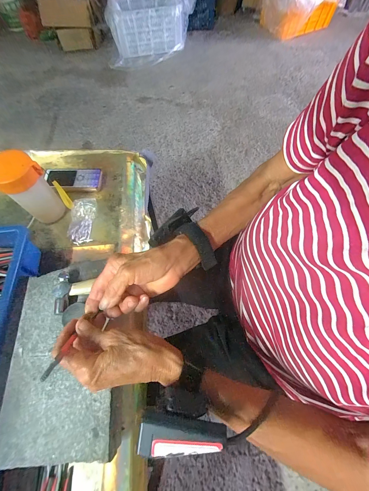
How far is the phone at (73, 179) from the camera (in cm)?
49.0
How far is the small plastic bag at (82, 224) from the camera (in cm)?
44.0
